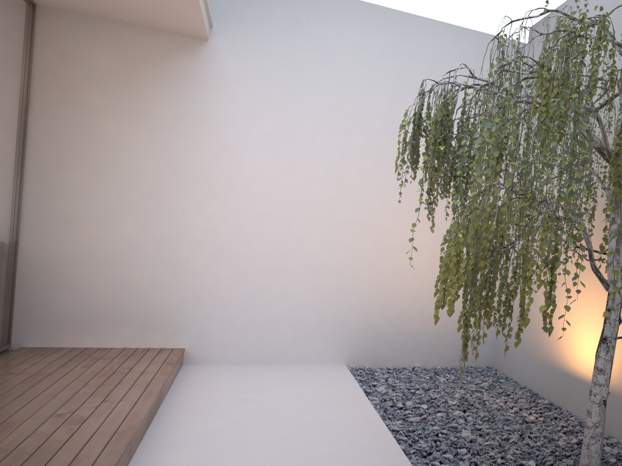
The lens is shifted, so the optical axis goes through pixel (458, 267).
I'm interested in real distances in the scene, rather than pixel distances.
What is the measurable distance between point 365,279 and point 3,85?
2818 millimetres

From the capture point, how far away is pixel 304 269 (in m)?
4.43

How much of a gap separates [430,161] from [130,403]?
82.0 inches

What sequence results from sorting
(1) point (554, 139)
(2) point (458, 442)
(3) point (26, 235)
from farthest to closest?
1. (3) point (26, 235)
2. (2) point (458, 442)
3. (1) point (554, 139)

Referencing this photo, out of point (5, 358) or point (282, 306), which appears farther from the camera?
point (282, 306)

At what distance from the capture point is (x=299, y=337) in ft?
14.6

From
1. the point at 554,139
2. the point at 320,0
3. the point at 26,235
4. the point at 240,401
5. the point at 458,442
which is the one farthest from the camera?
the point at 320,0

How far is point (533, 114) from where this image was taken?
2.07 meters

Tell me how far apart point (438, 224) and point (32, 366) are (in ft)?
10.4

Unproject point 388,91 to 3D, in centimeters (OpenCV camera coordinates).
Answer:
(-62, -157, 458)

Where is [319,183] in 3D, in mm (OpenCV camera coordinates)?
(-1187, -727, 4419)

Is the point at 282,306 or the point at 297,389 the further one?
the point at 282,306

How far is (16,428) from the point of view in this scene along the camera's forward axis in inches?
92.6

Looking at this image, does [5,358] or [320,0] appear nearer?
[5,358]

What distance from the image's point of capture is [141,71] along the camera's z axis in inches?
153

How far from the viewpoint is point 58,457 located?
6.91ft

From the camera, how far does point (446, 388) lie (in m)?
4.23

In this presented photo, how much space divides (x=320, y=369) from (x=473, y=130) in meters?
2.62

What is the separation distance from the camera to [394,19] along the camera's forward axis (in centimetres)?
455

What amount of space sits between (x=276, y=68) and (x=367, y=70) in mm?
761

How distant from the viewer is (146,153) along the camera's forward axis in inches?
155

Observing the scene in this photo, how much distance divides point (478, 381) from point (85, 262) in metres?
3.26

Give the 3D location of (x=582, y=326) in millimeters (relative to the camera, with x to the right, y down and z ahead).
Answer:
(964, 445, 3831)
